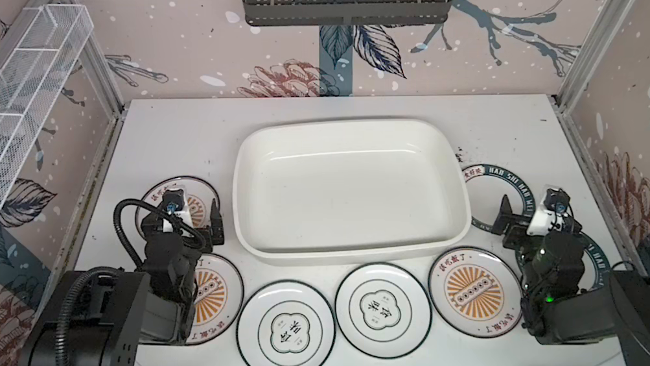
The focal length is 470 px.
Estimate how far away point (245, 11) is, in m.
0.903
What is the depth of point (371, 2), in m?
1.064
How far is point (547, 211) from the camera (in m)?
0.778
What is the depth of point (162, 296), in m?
0.729
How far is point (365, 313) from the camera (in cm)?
87.9
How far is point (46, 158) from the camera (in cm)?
98.9
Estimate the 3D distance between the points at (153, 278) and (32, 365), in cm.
24.8
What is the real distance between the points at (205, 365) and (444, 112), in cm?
79.5
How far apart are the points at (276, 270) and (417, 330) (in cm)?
28.9
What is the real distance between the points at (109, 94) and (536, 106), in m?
1.108
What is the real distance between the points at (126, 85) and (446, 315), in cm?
94.5
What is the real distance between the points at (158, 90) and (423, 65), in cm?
69.7
